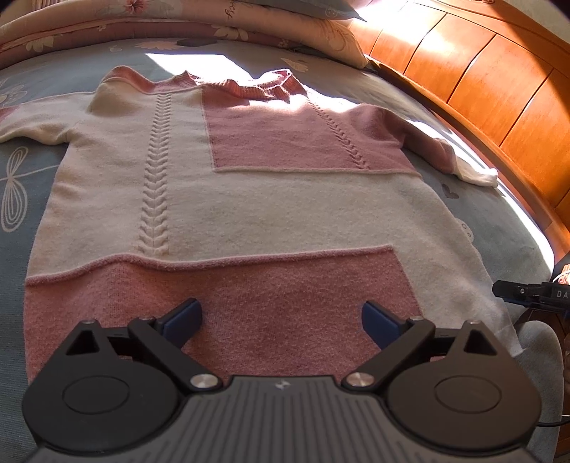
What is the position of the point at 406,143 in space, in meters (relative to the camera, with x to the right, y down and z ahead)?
(0.217, -0.170, 0.406)

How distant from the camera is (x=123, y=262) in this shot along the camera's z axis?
14.8 cm

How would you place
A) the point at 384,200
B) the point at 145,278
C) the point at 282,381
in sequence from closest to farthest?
the point at 282,381 < the point at 145,278 < the point at 384,200

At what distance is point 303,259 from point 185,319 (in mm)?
98

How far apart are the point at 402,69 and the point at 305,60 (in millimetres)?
472

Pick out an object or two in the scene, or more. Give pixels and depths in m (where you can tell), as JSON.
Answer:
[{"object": "stacked floral pillows", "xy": [249, 25], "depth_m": 0.704}, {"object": "orange wooden headboard", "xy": [499, 71]}, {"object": "pink-and-cream knitted sweater", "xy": [228, 199], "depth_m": 0.210}]

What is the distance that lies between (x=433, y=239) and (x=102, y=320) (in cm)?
30.8

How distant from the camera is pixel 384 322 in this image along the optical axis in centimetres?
11.9

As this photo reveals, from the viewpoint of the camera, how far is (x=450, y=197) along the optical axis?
35.4cm

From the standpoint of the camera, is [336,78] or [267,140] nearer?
[267,140]

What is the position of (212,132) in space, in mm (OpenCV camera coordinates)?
(-78, -121, 274)

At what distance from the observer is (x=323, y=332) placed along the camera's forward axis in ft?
0.536

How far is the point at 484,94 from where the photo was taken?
57.5 cm

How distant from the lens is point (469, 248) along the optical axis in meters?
0.267

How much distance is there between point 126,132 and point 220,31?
30.49 inches

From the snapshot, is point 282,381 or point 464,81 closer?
point 282,381

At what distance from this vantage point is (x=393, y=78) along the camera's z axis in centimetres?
89.2

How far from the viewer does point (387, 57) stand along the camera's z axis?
35.93 inches
